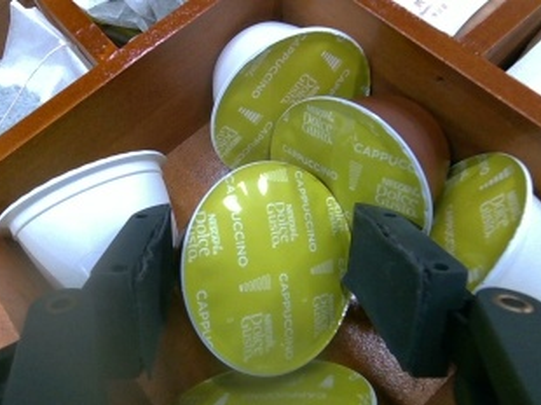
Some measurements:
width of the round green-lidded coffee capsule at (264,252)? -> about 1.5 in
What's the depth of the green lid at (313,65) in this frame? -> about 4.3 in
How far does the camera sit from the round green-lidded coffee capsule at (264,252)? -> about 3.4 in
